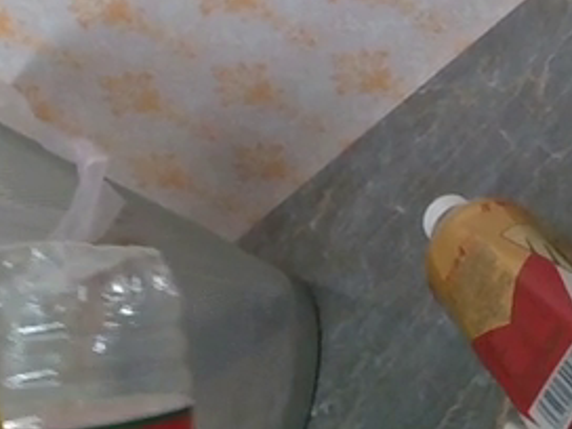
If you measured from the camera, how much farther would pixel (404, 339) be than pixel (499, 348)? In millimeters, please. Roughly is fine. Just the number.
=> 168
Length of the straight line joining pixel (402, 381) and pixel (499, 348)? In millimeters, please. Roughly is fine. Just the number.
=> 161
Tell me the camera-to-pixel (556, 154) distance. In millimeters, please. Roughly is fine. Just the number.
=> 449
